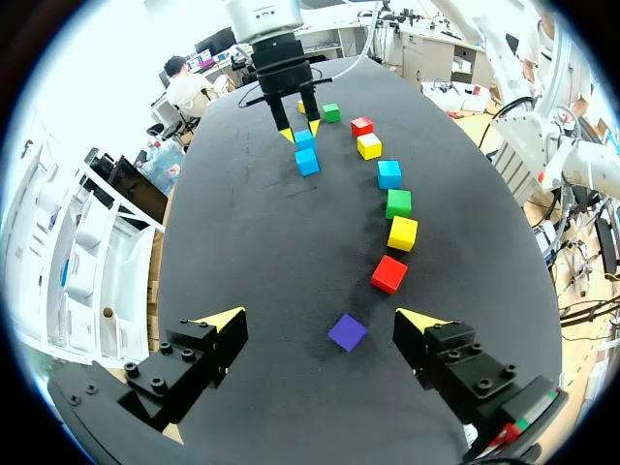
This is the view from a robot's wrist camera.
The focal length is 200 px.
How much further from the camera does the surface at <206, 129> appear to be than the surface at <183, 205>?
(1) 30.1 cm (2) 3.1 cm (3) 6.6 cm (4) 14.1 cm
(4)
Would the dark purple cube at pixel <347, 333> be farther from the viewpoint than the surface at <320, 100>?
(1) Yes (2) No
(2)
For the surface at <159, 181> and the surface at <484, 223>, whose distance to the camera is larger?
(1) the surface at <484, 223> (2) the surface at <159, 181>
(2)
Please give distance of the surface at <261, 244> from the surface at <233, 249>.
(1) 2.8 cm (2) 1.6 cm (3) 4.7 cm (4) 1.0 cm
(3)
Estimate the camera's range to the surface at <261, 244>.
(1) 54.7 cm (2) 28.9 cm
(2)
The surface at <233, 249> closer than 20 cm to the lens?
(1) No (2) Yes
(1)
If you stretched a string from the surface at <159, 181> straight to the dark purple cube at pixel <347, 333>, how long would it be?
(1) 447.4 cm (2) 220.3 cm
(2)
